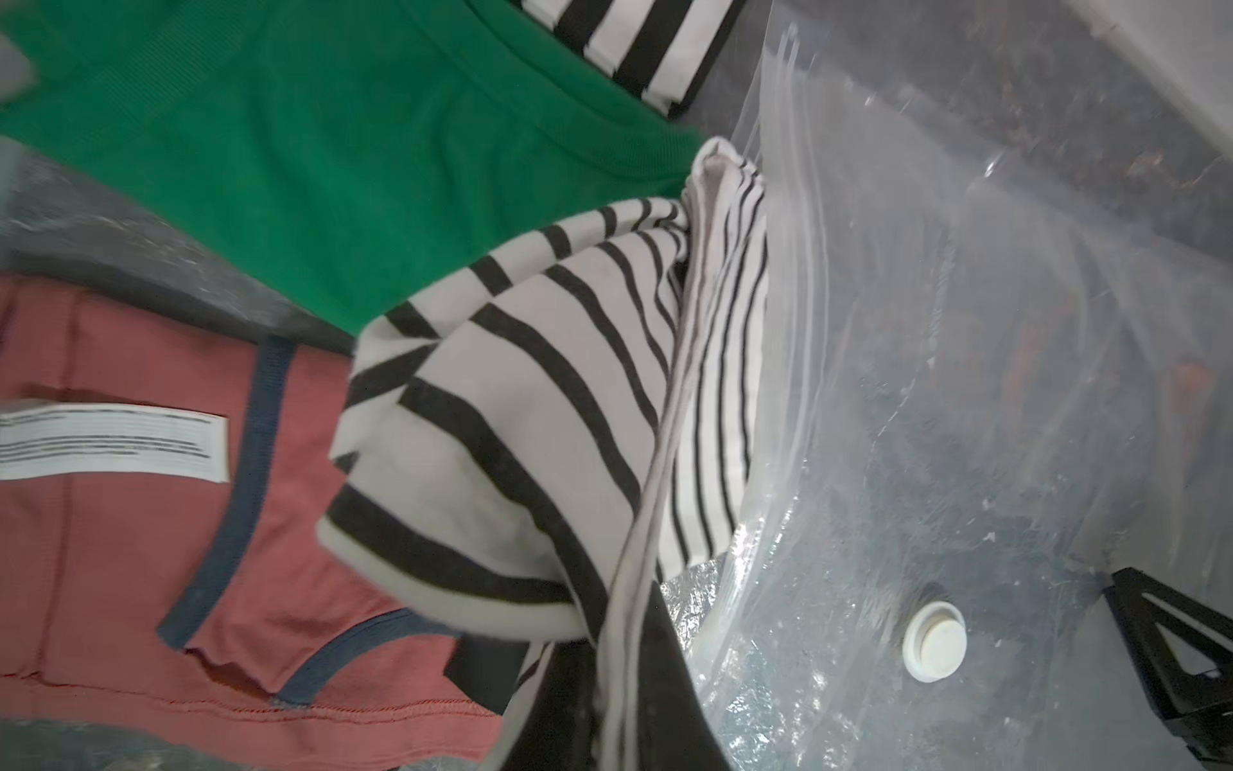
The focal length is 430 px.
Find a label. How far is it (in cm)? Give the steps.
Pixel: (173, 448)
Endpoints: (113, 471), (114, 404)
Size in pixels = √((114 - 113)² + (471 - 404)²) = 67 px
Physical size ≈ 3.0 cm
Distance = focal length × physical size / size in pixels = 430 × 3.0 / 67 = 19.3 cm
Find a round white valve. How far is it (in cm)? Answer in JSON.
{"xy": [935, 638], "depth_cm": 31.3}
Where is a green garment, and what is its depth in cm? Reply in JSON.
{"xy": [357, 140], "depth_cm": 21.9}
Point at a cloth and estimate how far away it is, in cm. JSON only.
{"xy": [135, 558], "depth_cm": 20.5}
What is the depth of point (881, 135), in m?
0.291
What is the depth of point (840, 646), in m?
0.300
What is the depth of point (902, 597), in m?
0.309
